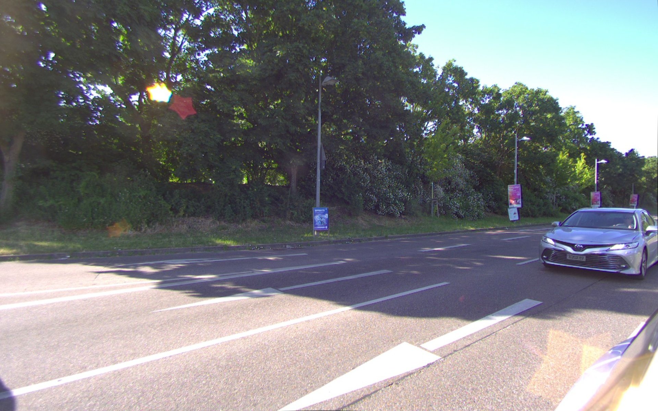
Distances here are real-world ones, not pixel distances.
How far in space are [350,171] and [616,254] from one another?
14.6m

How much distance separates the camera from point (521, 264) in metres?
8.36

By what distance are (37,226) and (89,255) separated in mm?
3148

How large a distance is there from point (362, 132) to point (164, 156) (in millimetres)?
11057

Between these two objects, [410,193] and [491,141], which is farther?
[491,141]

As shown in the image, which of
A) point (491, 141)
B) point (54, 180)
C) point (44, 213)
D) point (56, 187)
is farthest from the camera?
point (491, 141)

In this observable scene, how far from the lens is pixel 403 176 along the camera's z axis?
22.6 meters

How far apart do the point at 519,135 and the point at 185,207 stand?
26331 mm

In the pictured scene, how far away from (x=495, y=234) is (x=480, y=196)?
11761mm

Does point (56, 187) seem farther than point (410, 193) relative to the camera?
No

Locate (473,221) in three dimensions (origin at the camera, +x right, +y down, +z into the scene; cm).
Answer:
(948, 125, 2174)

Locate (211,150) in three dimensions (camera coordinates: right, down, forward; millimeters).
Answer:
(-4184, -1827, 12654)

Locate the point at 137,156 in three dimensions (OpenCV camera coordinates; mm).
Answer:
(-8827, -2070, 16050)

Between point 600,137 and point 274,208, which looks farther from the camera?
point 600,137

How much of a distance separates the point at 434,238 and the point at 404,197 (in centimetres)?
632

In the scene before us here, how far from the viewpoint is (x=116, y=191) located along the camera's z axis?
42.1 ft

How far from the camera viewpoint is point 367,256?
968 centimetres

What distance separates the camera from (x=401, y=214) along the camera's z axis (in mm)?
21277

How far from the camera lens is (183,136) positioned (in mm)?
11612

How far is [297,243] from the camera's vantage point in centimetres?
1209

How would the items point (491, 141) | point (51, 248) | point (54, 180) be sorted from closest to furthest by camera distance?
point (51, 248) < point (54, 180) < point (491, 141)

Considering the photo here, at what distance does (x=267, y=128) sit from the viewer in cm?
1419

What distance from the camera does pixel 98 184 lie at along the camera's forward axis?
12.6m
